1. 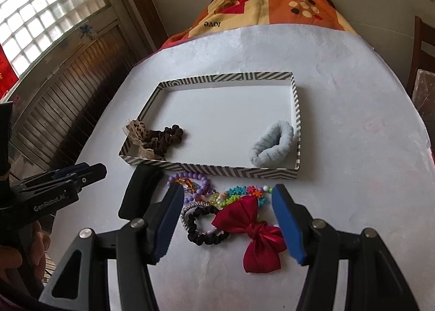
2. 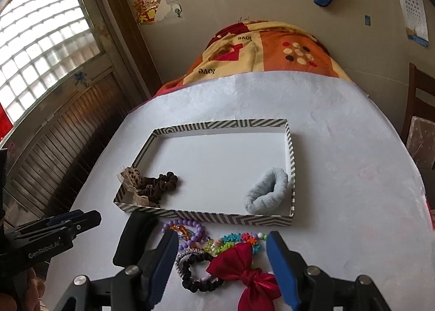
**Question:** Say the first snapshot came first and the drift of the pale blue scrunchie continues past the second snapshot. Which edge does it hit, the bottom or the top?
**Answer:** the bottom

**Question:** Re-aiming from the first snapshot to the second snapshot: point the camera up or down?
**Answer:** up

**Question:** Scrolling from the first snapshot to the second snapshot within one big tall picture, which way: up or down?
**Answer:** up

